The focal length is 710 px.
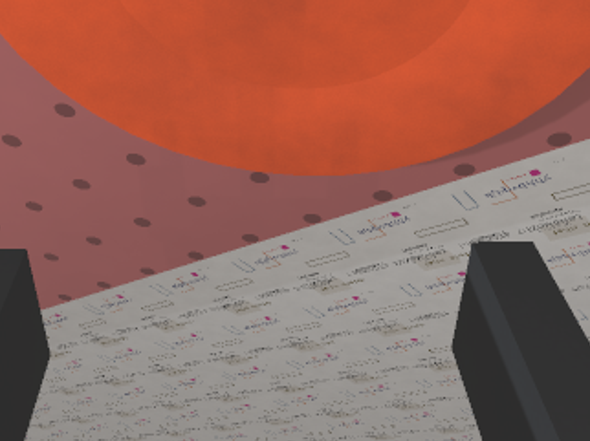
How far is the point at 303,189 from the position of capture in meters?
0.414

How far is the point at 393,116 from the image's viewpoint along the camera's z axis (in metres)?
0.335

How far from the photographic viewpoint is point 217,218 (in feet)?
1.482

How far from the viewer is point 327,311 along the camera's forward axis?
83.62 inches

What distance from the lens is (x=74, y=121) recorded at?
0.378 m

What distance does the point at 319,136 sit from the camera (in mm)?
352
